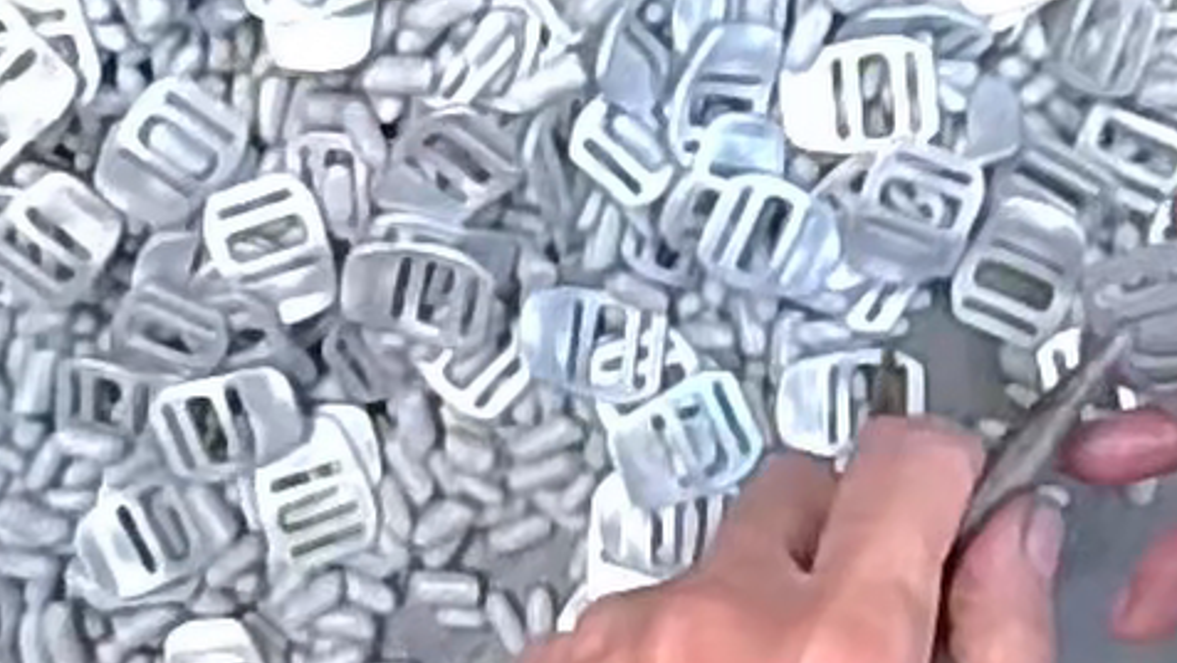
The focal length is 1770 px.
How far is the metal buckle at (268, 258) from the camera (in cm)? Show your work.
Opposite edges: (286, 172), (286, 325)
Actual size ≈ 4.0 cm
Size in pixels = 325 - 172 = 153 px
Distance = focal length × actual size / size in pixels = 1770 × 4.0 / 153 = 46.3 cm
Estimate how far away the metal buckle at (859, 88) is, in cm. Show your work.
Opposite edges: (778, 95), (939, 95)
Actual size ≈ 4.2 cm
Size in pixels = 939 - 778 = 161 px
Distance = focal length × actual size / size in pixels = 1770 × 4.2 / 161 = 46.2 cm
